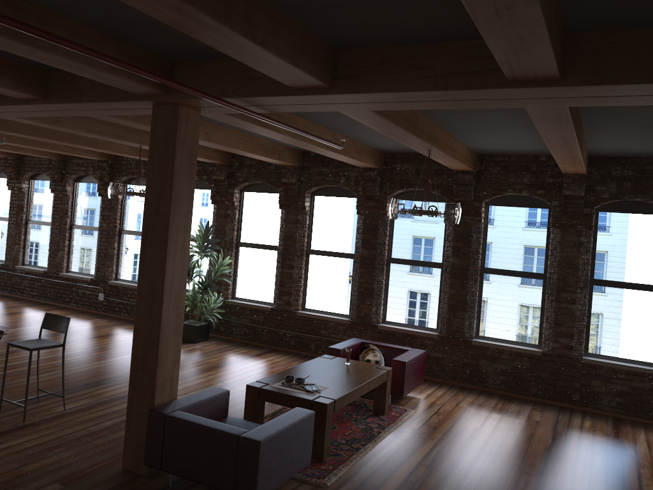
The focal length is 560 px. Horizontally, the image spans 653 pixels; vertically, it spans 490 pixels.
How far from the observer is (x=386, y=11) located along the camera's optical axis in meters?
3.13

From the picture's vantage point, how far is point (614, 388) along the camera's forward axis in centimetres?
738

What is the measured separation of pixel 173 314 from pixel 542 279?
541cm

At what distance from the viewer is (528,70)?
3.13 metres

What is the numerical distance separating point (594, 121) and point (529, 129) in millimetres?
766

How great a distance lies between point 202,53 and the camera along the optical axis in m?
4.26

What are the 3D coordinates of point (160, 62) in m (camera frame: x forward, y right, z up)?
(4.44, -1.31, 1.23)

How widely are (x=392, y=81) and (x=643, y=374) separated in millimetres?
5834

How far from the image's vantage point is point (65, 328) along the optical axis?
5.96 m

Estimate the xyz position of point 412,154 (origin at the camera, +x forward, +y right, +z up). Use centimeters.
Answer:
(871, 132, 100)

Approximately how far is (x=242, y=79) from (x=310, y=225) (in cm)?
556

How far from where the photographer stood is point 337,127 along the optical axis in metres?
6.95

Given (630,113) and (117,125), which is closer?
(630,113)

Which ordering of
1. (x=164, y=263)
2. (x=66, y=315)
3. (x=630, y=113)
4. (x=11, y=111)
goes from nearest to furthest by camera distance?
(x=164, y=263) < (x=630, y=113) < (x=11, y=111) < (x=66, y=315)

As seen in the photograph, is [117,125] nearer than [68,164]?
Yes

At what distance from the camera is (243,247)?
1026 centimetres

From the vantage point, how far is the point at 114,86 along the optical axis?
4.40 meters

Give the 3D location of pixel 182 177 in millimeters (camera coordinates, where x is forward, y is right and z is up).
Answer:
(4765, -1213, 353)

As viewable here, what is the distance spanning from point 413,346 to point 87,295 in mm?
7032

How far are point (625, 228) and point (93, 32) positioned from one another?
22.5 feet

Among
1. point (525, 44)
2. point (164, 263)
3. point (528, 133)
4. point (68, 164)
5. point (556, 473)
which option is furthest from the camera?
point (68, 164)

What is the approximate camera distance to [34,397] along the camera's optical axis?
19.3ft

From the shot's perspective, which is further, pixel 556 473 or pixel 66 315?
pixel 66 315
